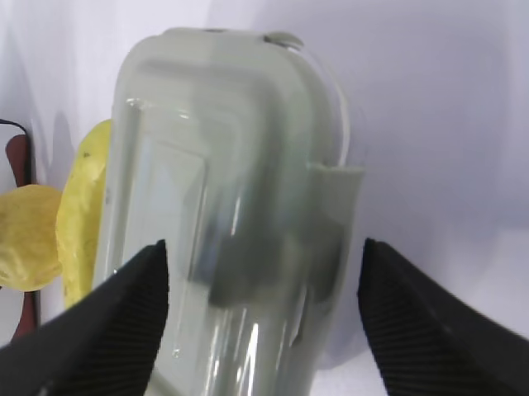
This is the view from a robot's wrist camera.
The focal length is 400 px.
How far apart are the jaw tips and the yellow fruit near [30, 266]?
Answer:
roughly 21.9cm
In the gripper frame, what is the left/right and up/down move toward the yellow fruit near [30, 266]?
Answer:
15.2cm left, 9.0cm down
